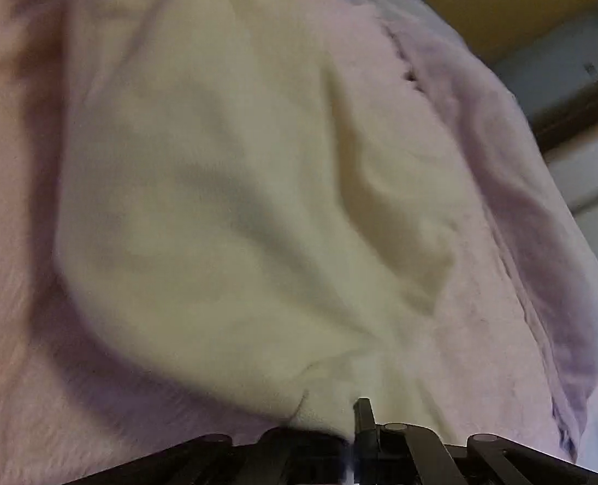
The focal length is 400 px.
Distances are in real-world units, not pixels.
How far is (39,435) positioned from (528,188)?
1.849 ft

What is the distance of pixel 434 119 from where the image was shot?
53.1 cm

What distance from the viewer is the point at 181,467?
0.229ft

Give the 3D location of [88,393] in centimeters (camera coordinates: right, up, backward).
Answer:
(-6.2, -4.0, -10.0)

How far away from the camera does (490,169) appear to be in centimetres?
50.3

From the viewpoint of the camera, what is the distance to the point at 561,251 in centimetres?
44.2

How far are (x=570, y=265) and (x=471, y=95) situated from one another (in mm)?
296

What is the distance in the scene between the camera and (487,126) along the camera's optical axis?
53.1 cm

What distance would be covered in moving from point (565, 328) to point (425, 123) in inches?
12.13

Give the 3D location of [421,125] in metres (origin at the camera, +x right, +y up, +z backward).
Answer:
(0.145, 0.149, -0.470)

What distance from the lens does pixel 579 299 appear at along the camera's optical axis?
41.2 centimetres

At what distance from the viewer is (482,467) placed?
6.5 cm

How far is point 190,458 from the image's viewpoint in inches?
2.80

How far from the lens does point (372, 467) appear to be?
0.082m

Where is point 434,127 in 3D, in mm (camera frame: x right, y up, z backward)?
(177, 160, -509)
